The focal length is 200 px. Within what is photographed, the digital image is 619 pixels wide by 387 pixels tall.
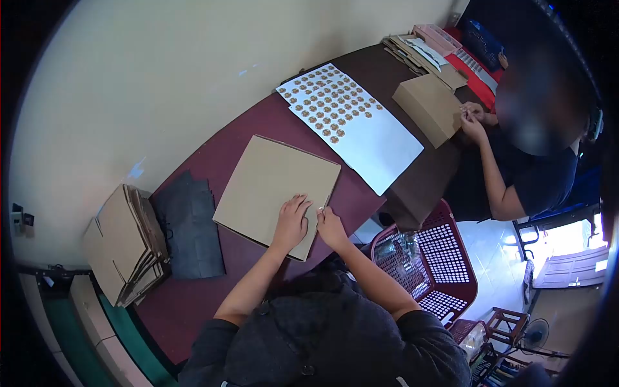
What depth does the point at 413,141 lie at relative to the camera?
0.706m

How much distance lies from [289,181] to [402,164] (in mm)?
444

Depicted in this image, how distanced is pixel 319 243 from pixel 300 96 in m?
0.571

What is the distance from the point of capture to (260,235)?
547 mm

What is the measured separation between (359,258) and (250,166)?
499 mm

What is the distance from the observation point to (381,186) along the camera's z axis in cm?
65.0

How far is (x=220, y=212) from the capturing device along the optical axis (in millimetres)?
549

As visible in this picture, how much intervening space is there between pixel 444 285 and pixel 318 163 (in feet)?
3.018

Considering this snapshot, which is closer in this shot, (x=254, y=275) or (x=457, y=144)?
(x=254, y=275)

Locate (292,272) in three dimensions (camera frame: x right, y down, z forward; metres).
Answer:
(-0.065, 0.246, 0.603)

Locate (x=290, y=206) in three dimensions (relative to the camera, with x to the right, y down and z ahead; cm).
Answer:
(-6.0, 2.8, 53.6)

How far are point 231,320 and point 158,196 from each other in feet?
2.170

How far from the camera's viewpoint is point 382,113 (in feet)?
2.405

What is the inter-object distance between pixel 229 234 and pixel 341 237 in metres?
0.399

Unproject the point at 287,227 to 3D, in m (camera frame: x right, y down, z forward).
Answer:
(-0.065, 0.080, 0.504)

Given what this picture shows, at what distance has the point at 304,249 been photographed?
54.1cm

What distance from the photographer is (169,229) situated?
583 mm

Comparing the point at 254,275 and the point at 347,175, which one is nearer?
the point at 254,275

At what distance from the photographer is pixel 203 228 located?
603 mm

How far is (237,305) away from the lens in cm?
33.4
